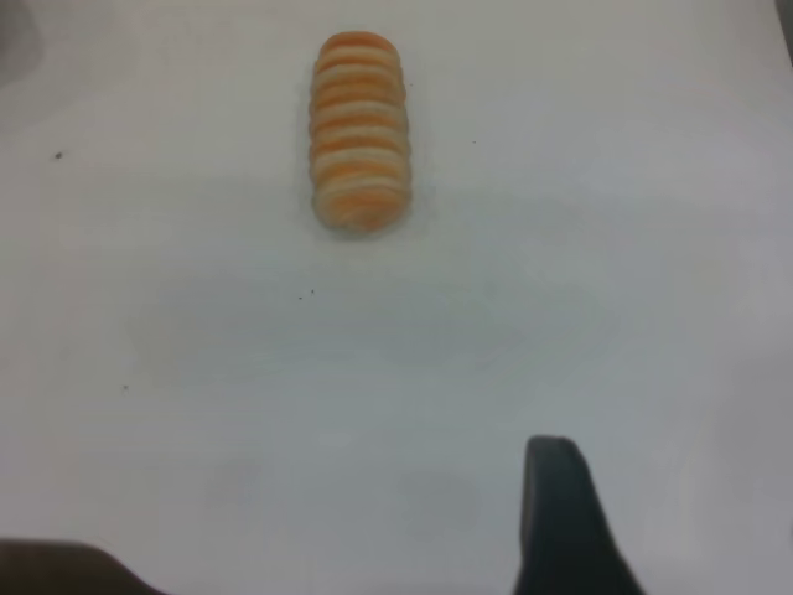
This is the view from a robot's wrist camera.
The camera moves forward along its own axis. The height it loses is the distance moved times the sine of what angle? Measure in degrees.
63 deg
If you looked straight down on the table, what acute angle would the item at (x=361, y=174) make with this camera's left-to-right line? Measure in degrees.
87 deg
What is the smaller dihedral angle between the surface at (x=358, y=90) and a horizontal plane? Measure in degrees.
4 deg
